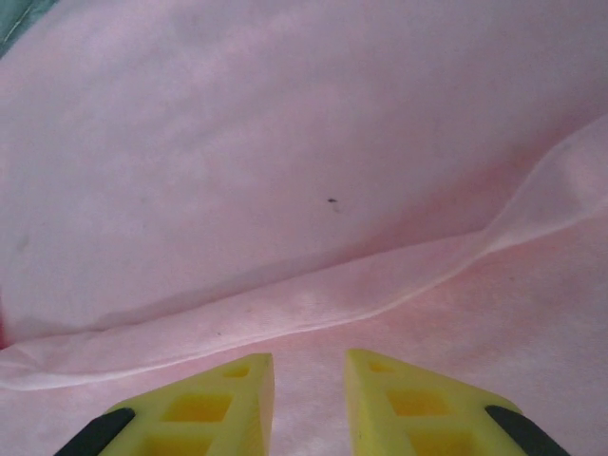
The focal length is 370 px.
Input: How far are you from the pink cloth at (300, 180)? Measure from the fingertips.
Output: The pink cloth at (300, 180) is 7.3 cm away.
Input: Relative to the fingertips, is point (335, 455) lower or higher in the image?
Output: In the image, point (335, 455) appears lower than the fingertips.
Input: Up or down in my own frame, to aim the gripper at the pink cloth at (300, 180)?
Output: The gripper should go up.
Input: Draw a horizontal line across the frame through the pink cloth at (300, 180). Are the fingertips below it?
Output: Yes.
